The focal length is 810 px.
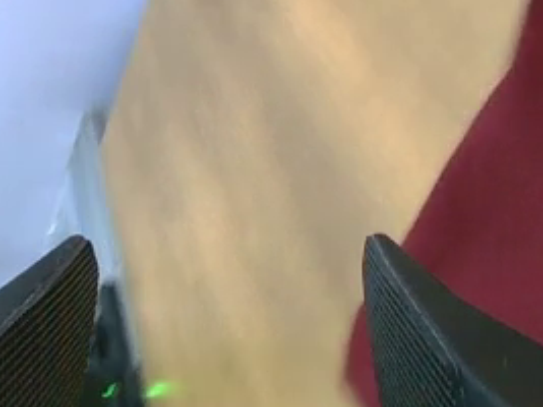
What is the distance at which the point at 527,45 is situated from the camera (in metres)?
0.238

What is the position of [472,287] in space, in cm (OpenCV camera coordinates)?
(6.1, 2.5, 24.7)

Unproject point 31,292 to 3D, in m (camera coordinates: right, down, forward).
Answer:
(-0.034, 0.013, 0.116)

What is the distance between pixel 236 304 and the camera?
42.0cm

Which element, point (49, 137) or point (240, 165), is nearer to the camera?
point (240, 165)

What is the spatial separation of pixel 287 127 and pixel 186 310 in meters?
0.150

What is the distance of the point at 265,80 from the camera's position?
41.0 centimetres

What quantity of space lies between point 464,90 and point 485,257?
6.2cm

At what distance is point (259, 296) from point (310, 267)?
49 millimetres

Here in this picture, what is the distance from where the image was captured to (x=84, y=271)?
140mm

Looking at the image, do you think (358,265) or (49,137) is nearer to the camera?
(358,265)

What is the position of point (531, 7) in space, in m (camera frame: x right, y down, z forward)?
(0.078, -0.059, 0.238)

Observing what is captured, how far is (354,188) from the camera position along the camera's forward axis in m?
0.329

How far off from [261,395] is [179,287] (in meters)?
0.124

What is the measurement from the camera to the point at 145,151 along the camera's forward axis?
22.51 inches

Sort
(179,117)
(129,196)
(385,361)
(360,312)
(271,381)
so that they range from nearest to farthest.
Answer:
(385,361) < (360,312) < (271,381) < (179,117) < (129,196)

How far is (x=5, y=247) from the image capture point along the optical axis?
2.655 ft

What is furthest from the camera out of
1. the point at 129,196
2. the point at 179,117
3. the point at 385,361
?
the point at 129,196

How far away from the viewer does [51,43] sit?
0.671 meters

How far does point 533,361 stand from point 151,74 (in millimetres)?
514

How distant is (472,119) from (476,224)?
4.1 centimetres

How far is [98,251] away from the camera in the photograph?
0.652 meters

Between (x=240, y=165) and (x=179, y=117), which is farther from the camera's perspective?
(x=179, y=117)
